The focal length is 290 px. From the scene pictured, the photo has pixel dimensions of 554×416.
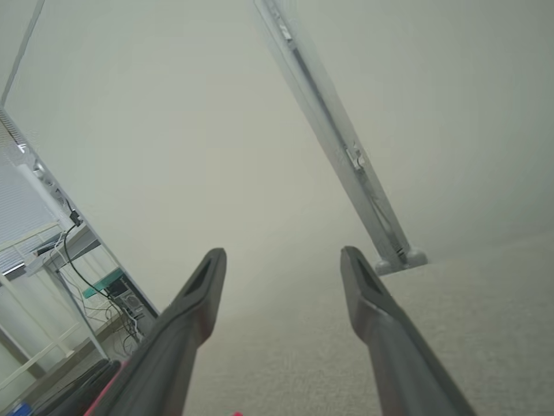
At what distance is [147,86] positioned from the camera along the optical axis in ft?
2.442

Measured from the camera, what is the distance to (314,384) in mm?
280

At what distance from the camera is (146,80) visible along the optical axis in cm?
73.7

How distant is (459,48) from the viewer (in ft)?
1.494

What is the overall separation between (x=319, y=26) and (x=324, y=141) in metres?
0.218

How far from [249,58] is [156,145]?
39.1 centimetres

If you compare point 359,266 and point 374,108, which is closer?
point 359,266

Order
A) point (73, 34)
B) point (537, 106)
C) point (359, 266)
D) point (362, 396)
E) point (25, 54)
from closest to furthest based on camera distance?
1. point (359, 266)
2. point (362, 396)
3. point (537, 106)
4. point (73, 34)
5. point (25, 54)

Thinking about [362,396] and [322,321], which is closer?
[362,396]

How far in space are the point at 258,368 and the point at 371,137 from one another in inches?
18.28

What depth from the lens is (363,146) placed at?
1.950 feet

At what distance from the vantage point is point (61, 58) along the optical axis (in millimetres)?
829

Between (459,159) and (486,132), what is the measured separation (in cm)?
6.1

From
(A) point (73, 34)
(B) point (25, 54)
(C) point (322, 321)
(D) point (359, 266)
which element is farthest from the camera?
(B) point (25, 54)

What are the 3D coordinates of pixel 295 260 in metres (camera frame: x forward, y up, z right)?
(0.792, -0.148, 0.050)

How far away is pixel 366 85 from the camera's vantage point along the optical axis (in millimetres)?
543

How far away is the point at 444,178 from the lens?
1.812 ft

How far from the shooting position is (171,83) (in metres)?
0.709

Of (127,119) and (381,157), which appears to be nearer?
(381,157)

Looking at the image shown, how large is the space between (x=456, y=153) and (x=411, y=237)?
20.5 centimetres

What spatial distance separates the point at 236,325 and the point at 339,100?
18.78 inches

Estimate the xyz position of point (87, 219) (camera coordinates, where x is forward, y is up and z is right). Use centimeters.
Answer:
(112.2, -4.8, -75.4)

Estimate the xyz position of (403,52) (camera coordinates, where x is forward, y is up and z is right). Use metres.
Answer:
(0.492, 0.272, 0.221)
